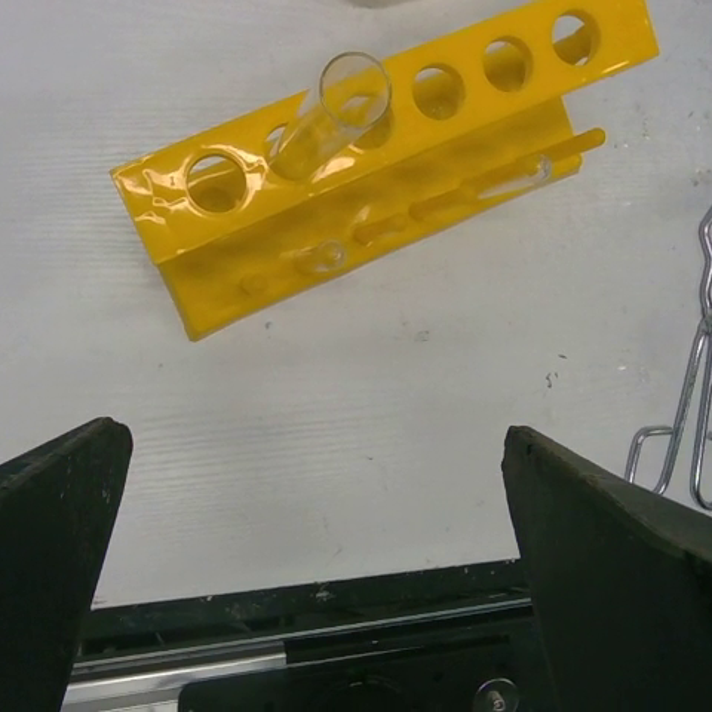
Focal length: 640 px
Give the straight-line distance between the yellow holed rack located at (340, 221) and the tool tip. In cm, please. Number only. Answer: 20
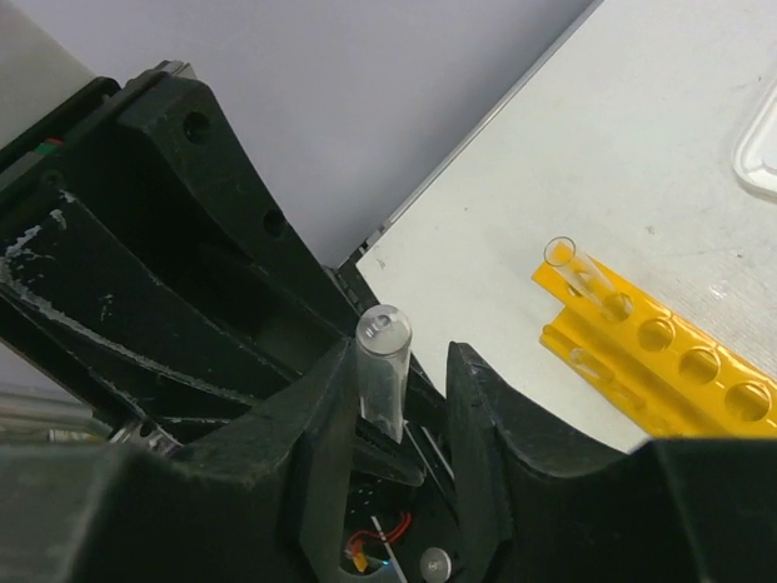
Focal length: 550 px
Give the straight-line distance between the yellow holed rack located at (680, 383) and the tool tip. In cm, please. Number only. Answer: 25
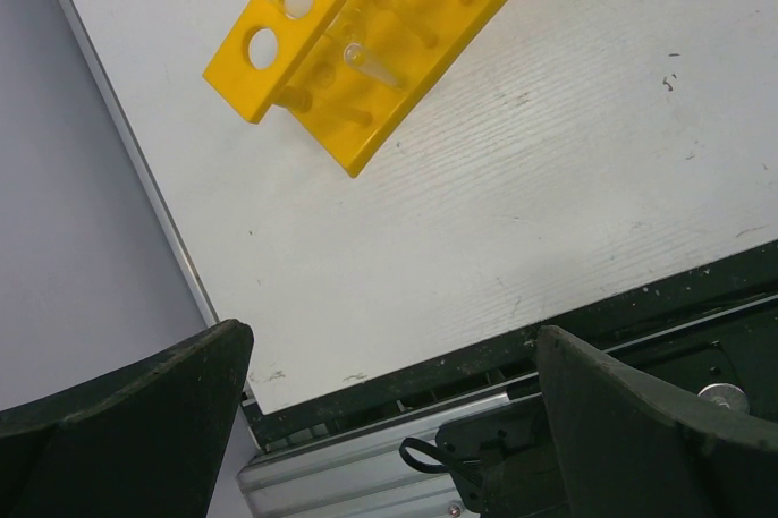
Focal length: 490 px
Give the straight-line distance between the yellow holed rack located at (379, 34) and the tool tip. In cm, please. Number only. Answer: 24
